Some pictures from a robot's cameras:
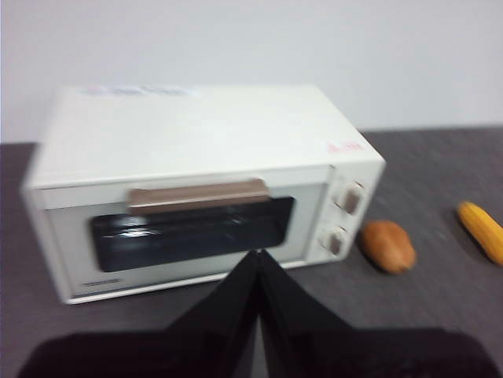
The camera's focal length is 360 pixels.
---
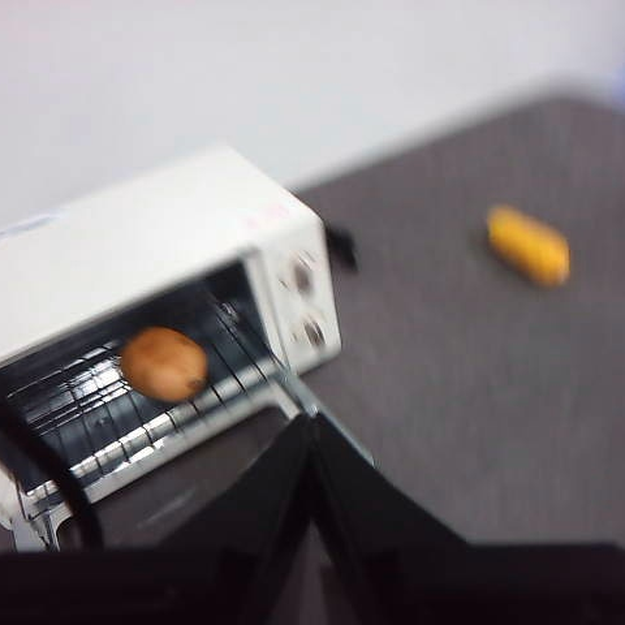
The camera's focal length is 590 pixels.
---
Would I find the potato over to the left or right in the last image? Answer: left
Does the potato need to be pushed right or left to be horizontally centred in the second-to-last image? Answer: left
